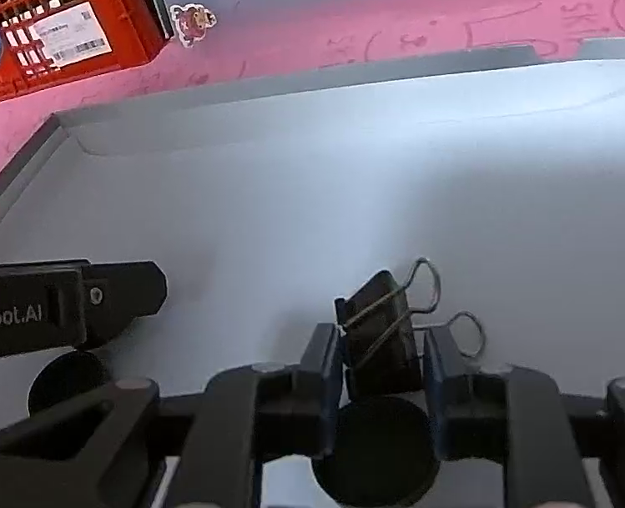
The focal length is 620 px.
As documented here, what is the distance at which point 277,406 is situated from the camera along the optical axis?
0.096m

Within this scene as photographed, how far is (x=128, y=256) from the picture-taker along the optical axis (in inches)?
10.06

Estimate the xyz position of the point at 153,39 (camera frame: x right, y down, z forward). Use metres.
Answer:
(-0.122, -0.156, 0.434)

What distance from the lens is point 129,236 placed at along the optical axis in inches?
10.42

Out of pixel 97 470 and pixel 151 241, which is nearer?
pixel 97 470

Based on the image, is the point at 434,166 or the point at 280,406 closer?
the point at 280,406

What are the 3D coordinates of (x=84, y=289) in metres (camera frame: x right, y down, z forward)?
(-0.064, 0.011, 0.167)

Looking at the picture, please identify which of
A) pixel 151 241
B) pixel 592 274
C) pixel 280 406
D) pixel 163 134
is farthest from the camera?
pixel 163 134

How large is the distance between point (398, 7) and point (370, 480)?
291 mm

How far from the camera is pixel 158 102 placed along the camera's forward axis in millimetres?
296

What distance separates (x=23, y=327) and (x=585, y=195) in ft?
0.587

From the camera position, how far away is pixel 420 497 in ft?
0.483

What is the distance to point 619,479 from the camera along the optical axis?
0.076 m

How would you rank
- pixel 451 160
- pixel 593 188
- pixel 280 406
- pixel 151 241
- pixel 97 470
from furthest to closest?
pixel 151 241
pixel 451 160
pixel 593 188
pixel 280 406
pixel 97 470

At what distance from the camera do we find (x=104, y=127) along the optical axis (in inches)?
12.31

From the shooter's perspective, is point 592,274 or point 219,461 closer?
point 219,461

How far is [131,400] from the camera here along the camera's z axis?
0.287 feet

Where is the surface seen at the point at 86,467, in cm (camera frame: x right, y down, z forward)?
(-2.7, 2.6, 6.8)

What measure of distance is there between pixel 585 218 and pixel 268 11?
264 mm

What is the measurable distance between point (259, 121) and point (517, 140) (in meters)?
0.116

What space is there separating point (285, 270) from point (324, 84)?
3.52 inches

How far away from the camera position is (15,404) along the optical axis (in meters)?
0.216

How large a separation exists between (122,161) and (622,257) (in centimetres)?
24.1
